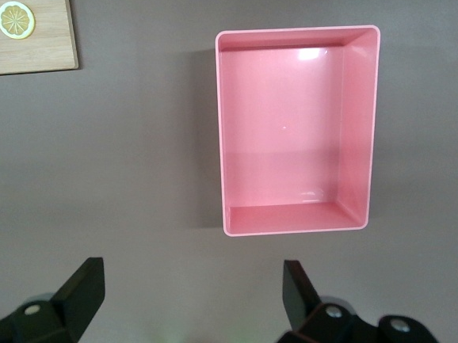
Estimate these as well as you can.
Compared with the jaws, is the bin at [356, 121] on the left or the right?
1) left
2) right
2

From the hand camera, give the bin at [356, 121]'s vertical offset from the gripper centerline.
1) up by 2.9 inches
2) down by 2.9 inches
1

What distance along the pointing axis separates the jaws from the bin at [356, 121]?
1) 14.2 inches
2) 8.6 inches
1

